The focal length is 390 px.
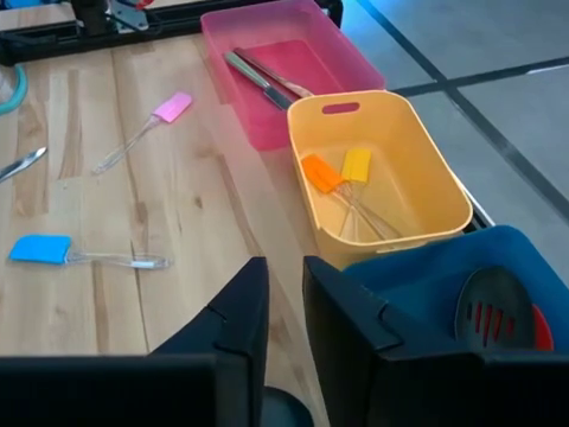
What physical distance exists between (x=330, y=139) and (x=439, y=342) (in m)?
0.45

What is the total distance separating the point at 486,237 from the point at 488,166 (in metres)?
1.57

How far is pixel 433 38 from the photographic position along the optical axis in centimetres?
236.8

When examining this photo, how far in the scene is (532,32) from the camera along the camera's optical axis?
245.6 cm

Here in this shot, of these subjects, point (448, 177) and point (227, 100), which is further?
point (227, 100)

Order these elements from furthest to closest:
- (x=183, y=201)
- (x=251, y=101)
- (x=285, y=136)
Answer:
(x=251, y=101)
(x=285, y=136)
(x=183, y=201)

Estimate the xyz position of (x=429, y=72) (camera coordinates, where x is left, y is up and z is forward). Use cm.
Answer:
(-78.8, 76.7, 216.3)

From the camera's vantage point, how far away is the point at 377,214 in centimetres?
45.2

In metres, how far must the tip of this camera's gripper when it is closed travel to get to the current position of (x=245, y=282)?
0.03

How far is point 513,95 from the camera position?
208.1 centimetres

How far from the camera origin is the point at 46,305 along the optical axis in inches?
14.35

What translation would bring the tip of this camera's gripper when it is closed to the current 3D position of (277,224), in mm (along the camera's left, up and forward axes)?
(10, 5, 331)

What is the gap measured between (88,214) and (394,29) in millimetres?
2465

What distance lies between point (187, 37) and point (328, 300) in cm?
68.5

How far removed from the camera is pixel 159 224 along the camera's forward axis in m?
0.43

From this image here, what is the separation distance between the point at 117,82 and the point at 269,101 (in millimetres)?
238

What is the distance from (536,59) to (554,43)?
24.3 cm

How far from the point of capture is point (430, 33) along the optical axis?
2404 millimetres

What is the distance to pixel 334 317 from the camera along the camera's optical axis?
0.262ft

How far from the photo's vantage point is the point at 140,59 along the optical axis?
0.61 metres

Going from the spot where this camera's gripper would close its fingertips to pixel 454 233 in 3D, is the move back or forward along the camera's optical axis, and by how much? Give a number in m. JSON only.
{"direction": "forward", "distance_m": 0.243}

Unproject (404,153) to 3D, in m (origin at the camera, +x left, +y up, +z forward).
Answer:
(-0.140, 0.070, 0.465)

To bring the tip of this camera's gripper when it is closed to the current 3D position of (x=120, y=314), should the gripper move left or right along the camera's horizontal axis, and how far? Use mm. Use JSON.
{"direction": "left", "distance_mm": 162}

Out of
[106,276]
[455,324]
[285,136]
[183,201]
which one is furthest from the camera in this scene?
[285,136]

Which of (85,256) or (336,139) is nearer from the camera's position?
(85,256)

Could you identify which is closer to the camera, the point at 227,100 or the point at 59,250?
the point at 59,250

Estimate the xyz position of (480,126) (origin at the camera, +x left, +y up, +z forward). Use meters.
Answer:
(-0.937, 0.419, 1.920)
